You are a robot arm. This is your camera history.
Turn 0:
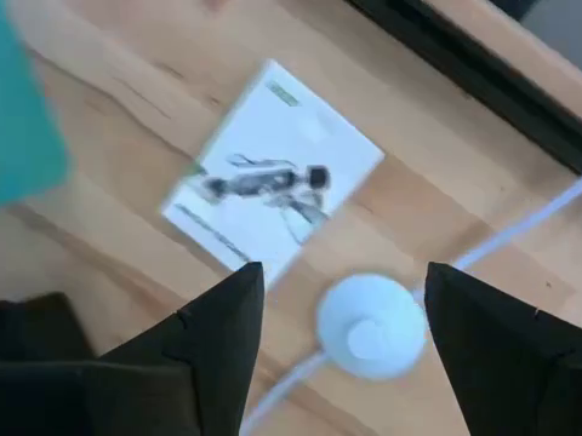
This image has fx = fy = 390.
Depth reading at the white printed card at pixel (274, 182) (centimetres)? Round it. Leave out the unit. 23
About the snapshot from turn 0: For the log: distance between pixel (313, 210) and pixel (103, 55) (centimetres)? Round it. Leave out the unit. 16
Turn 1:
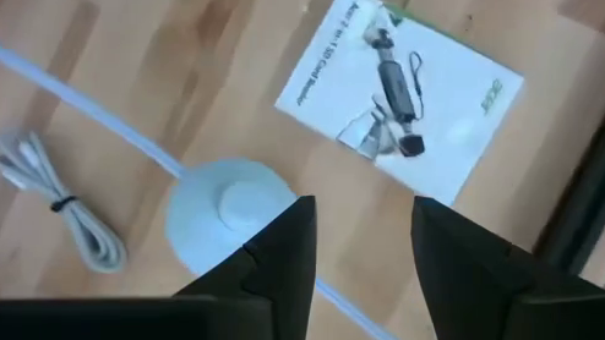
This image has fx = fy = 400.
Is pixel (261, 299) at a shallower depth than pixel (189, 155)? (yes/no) yes
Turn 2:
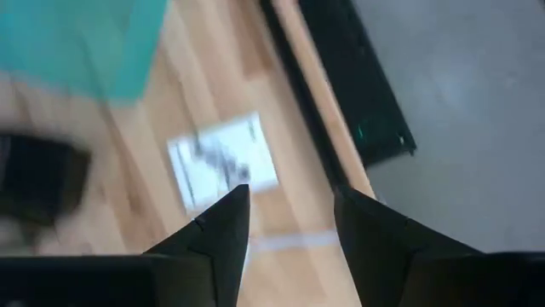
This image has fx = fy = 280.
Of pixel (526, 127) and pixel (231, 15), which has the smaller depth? pixel (231, 15)
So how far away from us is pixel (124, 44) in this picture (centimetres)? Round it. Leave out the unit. 36
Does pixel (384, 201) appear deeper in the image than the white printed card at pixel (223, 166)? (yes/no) yes
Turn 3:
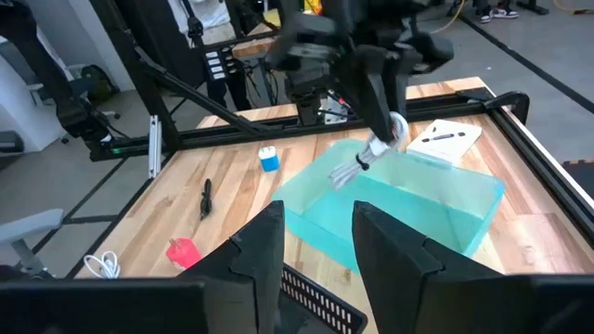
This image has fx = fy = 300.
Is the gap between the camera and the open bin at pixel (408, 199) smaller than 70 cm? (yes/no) yes
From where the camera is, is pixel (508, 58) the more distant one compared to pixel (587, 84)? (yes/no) yes
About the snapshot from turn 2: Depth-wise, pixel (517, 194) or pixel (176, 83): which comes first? pixel (176, 83)
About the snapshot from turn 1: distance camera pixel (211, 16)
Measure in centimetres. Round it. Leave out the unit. 26
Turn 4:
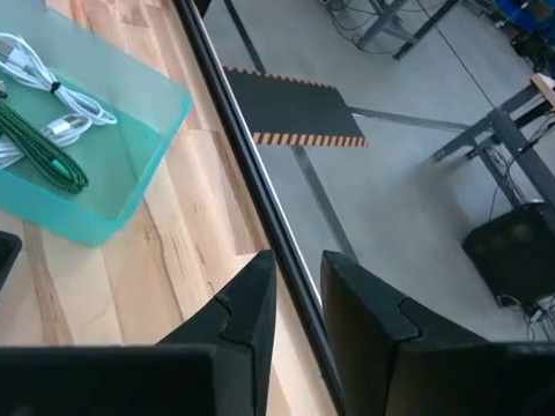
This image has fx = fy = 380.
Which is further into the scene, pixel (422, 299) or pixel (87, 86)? pixel (422, 299)
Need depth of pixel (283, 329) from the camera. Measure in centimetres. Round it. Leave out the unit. 40
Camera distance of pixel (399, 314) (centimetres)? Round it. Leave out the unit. 7
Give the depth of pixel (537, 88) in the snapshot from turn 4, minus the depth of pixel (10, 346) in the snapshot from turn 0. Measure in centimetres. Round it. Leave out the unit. 210
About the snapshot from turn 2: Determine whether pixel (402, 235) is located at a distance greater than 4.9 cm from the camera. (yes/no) yes
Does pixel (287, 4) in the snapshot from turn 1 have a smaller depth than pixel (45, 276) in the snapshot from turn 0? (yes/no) yes
